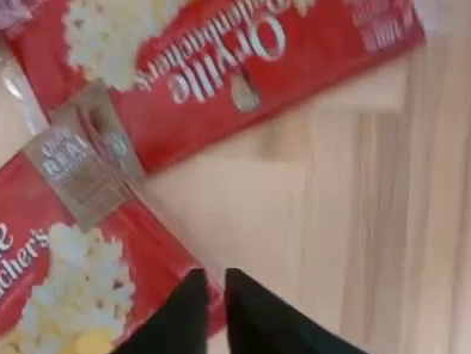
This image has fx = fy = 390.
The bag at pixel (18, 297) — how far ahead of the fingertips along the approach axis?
0.042 metres

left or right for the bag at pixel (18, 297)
left

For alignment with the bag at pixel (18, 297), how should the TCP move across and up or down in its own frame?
left: 0.079 metres, then down: 0.031 metres

